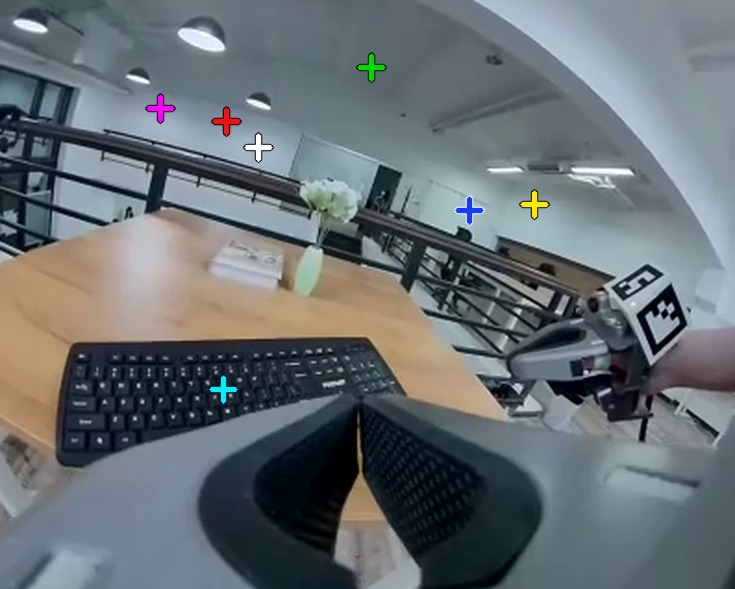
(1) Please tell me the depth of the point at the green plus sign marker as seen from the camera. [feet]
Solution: 12.5 feet, roughly.
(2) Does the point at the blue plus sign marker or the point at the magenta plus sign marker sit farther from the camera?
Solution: The point at the blue plus sign marker is further.
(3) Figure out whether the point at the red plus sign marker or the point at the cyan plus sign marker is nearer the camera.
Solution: The point at the cyan plus sign marker sits closer.
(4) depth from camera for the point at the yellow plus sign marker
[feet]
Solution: The depth is 20.1 feet.
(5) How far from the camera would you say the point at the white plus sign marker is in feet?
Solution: Estimated at 17.5 feet.
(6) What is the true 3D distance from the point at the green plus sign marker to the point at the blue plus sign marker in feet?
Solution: Close to 13.7 feet.
